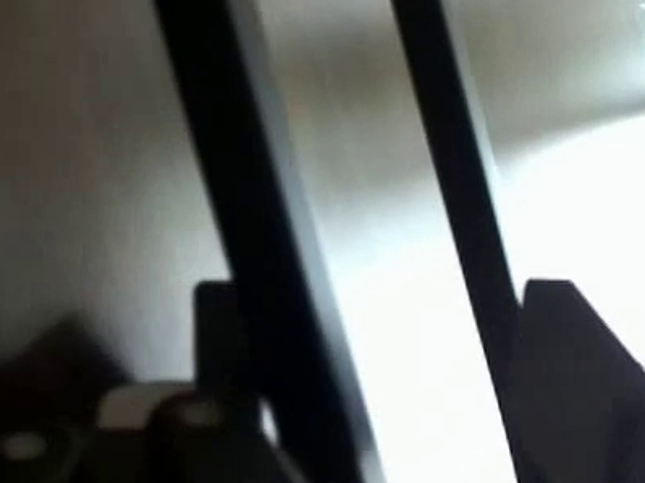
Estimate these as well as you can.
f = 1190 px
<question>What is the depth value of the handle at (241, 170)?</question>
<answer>133 mm</answer>
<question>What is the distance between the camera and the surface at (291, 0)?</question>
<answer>248 mm</answer>
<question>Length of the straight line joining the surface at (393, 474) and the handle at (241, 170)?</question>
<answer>133 mm</answer>
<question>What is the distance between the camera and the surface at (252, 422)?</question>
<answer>125 mm</answer>
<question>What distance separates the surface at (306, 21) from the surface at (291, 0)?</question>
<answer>7 mm</answer>
